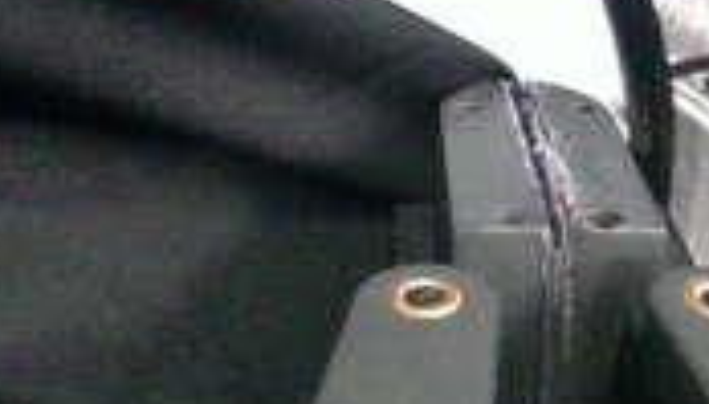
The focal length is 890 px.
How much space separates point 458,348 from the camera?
6.8cm

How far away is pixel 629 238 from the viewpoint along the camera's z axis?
0.083 m

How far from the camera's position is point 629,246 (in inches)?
3.29

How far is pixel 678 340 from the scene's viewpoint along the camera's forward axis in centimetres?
6.9

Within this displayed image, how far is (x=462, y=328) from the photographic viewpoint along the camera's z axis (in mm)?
70
